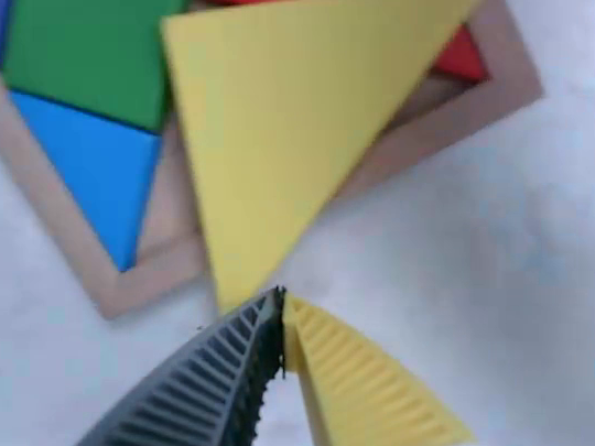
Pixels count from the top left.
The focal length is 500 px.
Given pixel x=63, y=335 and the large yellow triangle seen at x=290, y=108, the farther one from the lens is pixel x=63, y=335.
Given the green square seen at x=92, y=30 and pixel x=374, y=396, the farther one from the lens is the green square seen at x=92, y=30.
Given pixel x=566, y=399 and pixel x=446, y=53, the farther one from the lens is pixel x=566, y=399.
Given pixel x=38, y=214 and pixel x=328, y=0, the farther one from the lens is pixel x=38, y=214.
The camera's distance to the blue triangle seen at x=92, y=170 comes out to 120 mm.
